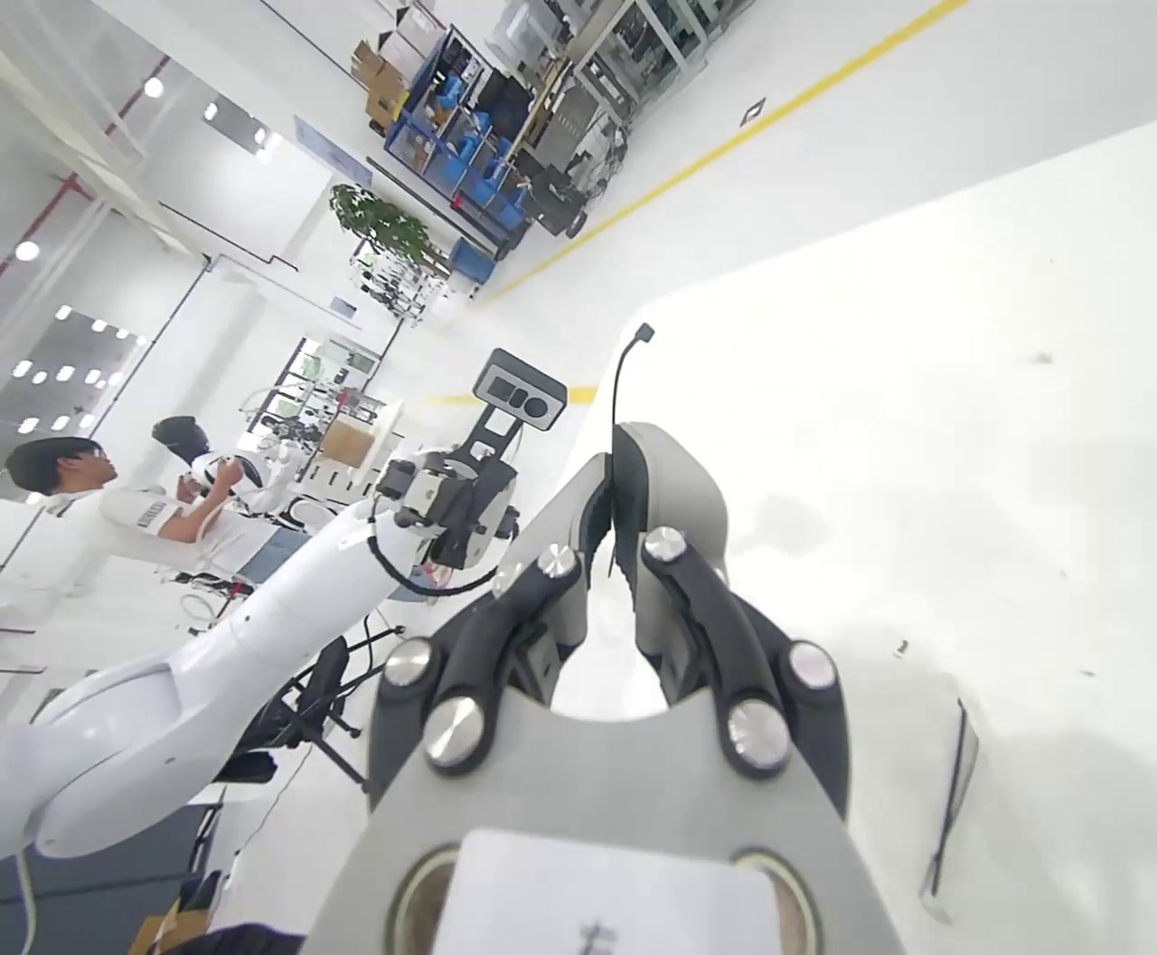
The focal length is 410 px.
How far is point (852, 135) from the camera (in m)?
1.543
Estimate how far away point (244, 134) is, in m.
4.877
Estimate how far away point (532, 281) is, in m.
3.956
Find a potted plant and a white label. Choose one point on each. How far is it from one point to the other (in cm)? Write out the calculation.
Potted plant: at (387, 227), depth ≈ 484.5 cm
White label: at (597, 889), depth ≈ 4.6 cm
Gap in the image plane ≈ 382.9 cm
Depth gap = 484.5 - 4.6 = 479.9 cm
Distance = √(gap in the image plane² + depth gap²) = √(382.9² + 479.9²) = 613.9 cm
